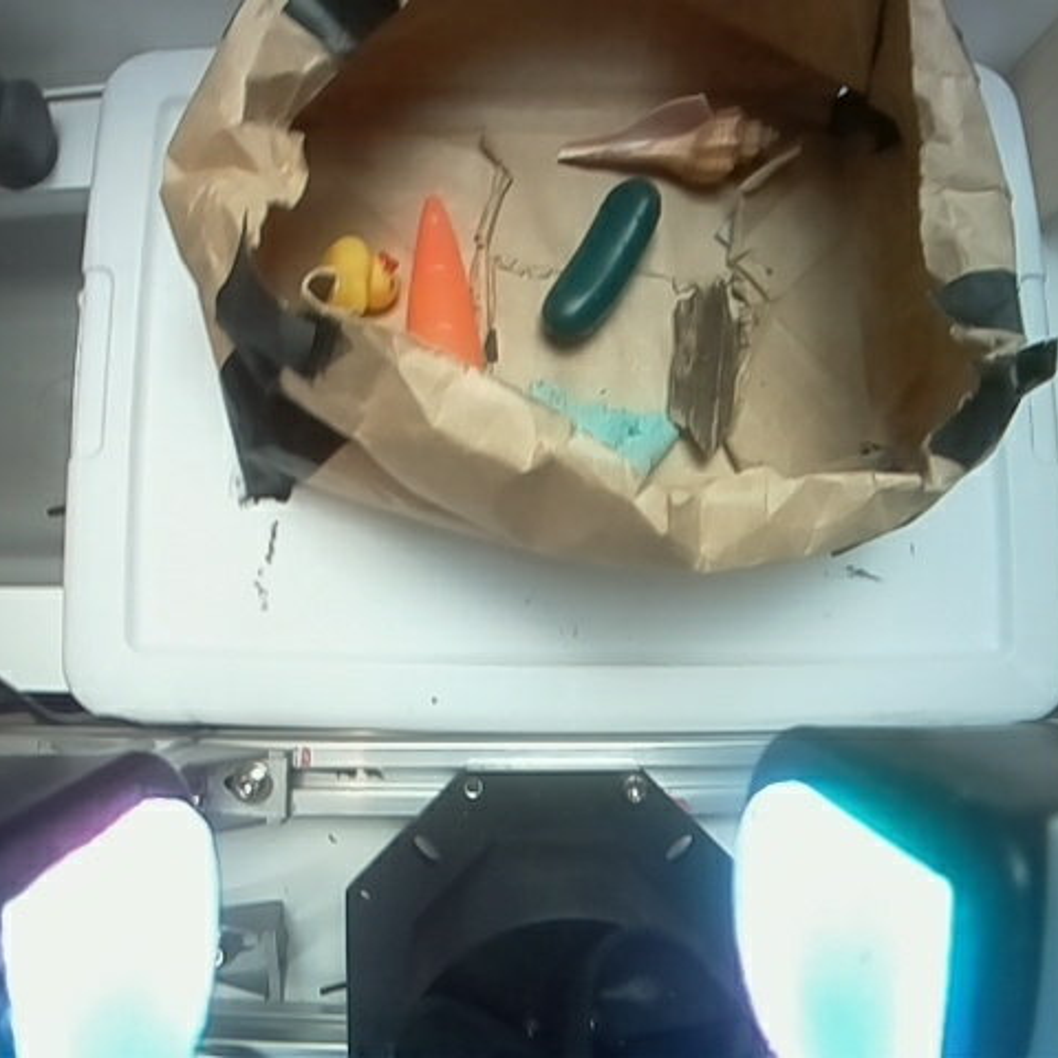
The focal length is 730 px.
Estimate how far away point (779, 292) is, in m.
0.305
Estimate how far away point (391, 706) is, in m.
0.292
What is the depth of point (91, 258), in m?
0.310
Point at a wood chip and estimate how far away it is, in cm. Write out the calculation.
Position in the image: (710, 371)
Edges: (698, 447), (710, 282)
Size in pixels = sqrt((710 - 698)**2 + (447 - 282)**2) = 165 px
Real size ~ 7.1 cm
Distance from the camera = focal length * real size / size in pixels = 730 * 7.1 / 165 = 31.4 cm
